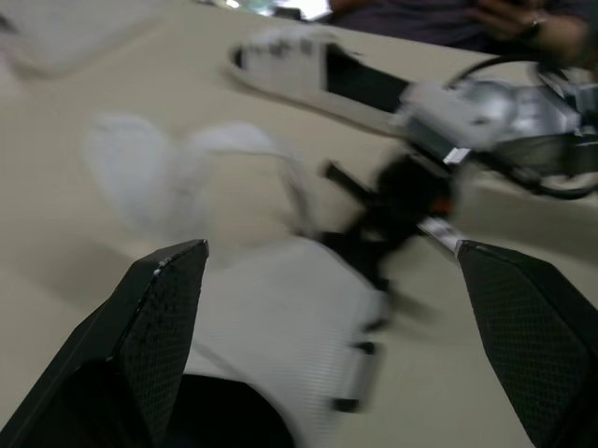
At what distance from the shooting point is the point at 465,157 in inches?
8.13

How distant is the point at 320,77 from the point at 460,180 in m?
0.24

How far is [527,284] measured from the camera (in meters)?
0.07

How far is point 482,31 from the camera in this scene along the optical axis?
2.808 ft

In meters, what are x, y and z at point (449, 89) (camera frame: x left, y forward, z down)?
(-0.088, 0.216, -0.080)

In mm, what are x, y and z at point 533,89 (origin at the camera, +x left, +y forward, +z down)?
(-143, 224, -84)

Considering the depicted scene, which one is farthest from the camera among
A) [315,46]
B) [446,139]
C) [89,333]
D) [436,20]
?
[436,20]

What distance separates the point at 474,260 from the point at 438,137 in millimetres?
133

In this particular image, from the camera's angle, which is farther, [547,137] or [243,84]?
[243,84]

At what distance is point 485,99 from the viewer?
0.21m

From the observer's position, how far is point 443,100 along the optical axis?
209 millimetres

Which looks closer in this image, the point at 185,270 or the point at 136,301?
the point at 136,301

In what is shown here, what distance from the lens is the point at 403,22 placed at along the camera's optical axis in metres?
0.90

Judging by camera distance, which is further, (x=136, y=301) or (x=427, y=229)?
(x=427, y=229)

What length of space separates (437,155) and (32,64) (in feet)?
1.71

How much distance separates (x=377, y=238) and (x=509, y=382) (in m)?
0.18

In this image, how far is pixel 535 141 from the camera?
0.22 m

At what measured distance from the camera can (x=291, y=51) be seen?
41.3 cm

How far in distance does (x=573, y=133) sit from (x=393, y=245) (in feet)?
0.43

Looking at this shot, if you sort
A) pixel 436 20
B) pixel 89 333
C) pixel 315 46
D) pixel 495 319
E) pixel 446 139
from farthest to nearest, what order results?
pixel 436 20 > pixel 315 46 > pixel 446 139 > pixel 495 319 > pixel 89 333

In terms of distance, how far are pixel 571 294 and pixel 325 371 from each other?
0.11m

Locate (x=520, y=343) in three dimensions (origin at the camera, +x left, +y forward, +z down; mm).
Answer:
(-44, 73, 24)

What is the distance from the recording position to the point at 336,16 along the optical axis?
993mm
